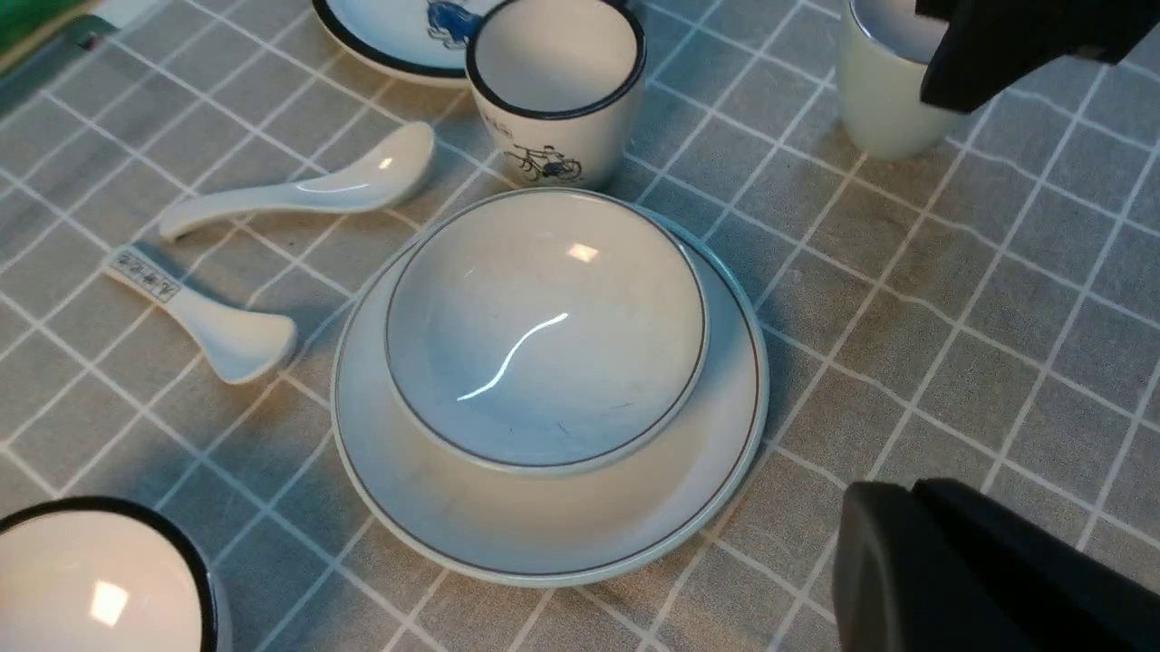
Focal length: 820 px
The bowl at pixel (x=549, y=313) is roughly 125 mm across.
The estimated depth of the cup at pixel (x=554, y=48) from the camera is 364 mm.
The cup at pixel (x=554, y=48) lies at a distance from the bowl at pixel (x=549, y=313) of about 118 mm.
